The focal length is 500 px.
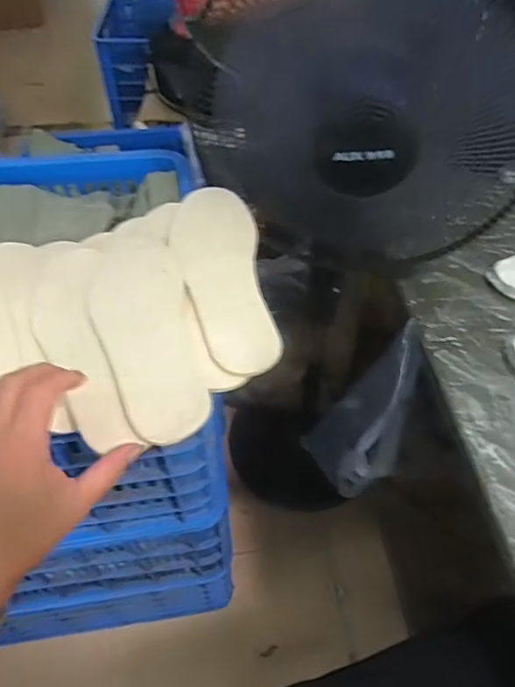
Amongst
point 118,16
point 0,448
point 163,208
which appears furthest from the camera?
point 118,16

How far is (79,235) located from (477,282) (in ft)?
1.74

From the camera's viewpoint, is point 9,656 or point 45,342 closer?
point 45,342

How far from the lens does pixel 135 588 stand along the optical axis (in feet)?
2.93

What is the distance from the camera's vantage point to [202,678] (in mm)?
1034

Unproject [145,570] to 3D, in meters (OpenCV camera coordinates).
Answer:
(-0.181, 0.367, 0.813)

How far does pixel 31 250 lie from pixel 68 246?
1.64 inches

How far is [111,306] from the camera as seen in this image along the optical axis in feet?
1.59

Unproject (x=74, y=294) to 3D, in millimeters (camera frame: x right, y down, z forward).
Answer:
(-183, -49, 501)

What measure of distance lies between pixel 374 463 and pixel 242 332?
35.6 centimetres

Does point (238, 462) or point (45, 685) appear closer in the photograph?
point (45, 685)

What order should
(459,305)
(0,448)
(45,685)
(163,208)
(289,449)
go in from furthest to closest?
(289,449) → (45,685) → (459,305) → (163,208) → (0,448)

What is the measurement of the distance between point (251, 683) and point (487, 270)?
932 mm

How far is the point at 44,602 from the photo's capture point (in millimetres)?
877

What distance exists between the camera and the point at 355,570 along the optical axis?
3.743ft

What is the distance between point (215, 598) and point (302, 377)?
0.49 meters

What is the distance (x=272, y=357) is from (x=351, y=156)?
0.24 metres

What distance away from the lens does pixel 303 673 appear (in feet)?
3.43

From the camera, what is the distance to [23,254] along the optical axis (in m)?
0.55

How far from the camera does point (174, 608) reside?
1.00 meters

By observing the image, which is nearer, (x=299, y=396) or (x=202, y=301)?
(x=202, y=301)

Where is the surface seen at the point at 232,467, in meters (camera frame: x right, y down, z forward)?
(-0.069, 0.341, 1.380)

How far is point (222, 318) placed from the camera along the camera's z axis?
0.48m
